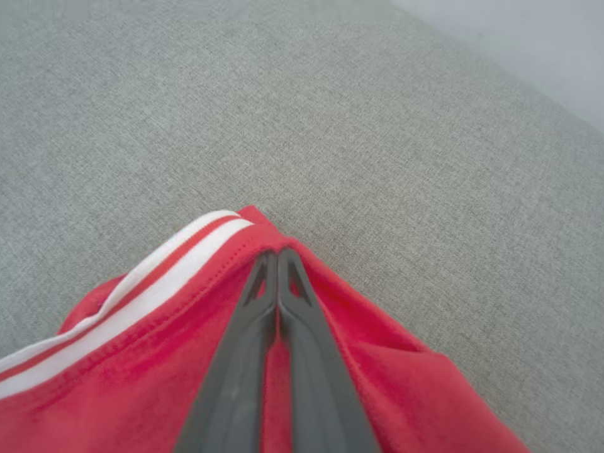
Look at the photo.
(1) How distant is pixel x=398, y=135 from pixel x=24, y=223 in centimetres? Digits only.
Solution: 20.9
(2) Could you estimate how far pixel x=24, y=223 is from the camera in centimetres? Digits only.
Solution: 15.2
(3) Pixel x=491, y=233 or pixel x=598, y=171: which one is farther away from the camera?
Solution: pixel x=598, y=171
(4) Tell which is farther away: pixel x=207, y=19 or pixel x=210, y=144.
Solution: pixel x=207, y=19
